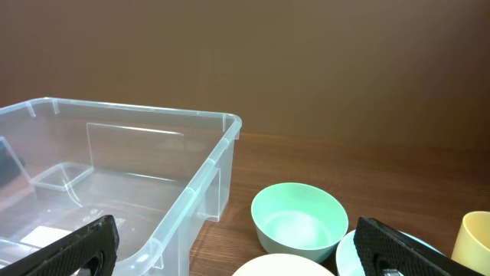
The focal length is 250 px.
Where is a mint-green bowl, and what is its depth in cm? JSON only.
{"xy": [298, 214], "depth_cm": 36.3}
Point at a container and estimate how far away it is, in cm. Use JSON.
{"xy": [126, 161], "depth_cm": 45.0}
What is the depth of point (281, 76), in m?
0.572
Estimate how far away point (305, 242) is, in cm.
32.3
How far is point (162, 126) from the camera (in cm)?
40.3
